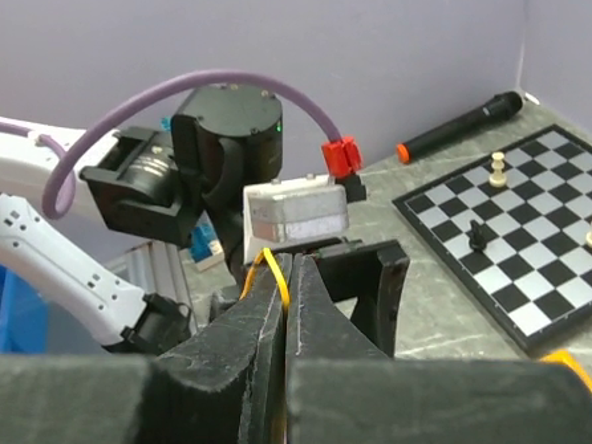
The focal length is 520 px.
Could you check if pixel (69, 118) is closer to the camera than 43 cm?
no
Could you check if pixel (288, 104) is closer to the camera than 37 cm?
no
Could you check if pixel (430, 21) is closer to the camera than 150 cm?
yes
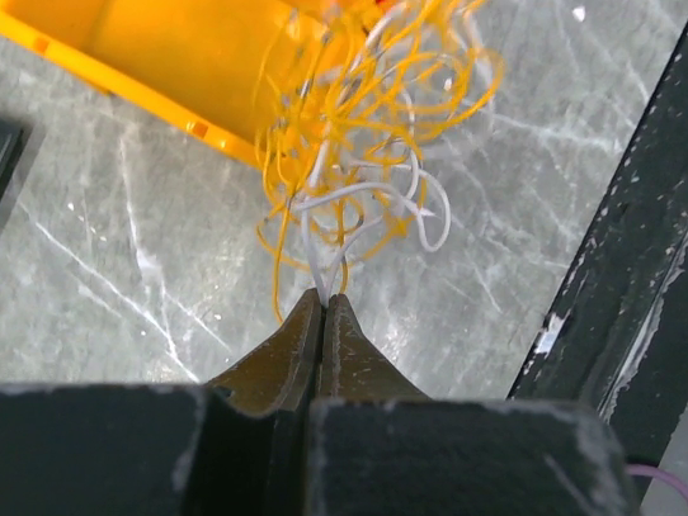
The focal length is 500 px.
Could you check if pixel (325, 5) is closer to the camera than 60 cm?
yes
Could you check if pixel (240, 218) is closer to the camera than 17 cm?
no
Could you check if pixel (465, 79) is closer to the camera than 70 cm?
yes
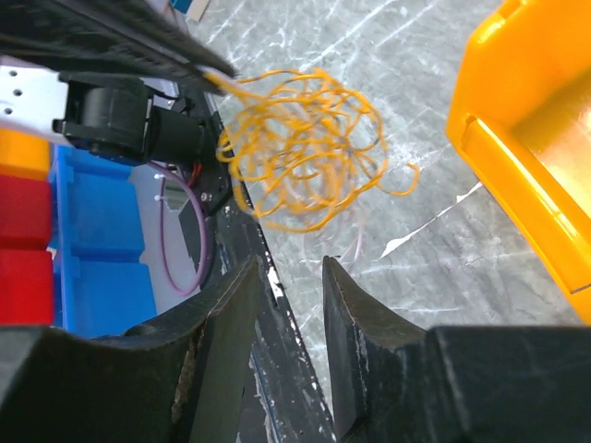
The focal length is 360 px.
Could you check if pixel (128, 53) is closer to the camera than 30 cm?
yes
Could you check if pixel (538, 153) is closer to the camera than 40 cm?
yes
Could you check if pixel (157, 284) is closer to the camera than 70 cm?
yes
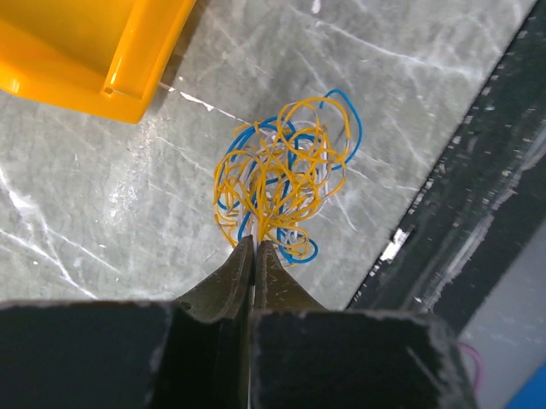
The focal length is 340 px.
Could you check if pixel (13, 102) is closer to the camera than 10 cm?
no
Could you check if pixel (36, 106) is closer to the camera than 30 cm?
yes
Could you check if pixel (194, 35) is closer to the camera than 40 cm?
yes
